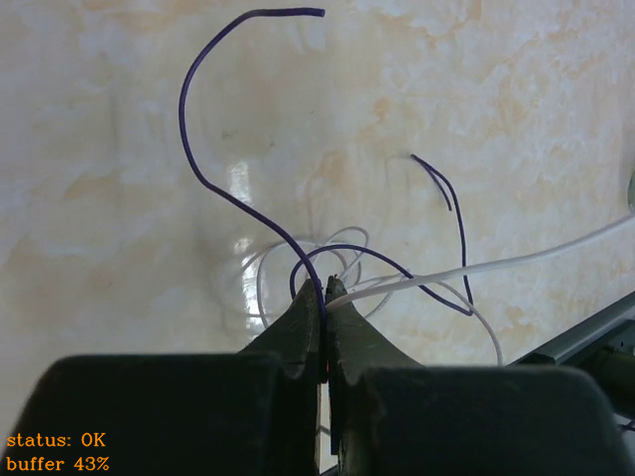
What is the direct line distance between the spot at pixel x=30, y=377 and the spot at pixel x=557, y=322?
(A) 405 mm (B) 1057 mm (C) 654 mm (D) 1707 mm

A

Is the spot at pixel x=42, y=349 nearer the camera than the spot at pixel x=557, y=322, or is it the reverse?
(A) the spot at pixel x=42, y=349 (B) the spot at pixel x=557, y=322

A

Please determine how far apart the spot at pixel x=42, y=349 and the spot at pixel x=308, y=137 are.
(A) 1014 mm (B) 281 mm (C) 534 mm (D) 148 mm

D

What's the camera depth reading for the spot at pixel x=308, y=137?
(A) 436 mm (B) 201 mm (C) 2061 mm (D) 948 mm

B

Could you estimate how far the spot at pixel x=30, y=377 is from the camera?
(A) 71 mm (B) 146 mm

B

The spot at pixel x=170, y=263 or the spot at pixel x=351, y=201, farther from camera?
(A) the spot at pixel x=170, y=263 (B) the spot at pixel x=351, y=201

B

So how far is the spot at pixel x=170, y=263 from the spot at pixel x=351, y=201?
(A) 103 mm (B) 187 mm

A

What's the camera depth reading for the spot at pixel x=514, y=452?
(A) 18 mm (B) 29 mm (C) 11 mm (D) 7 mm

B

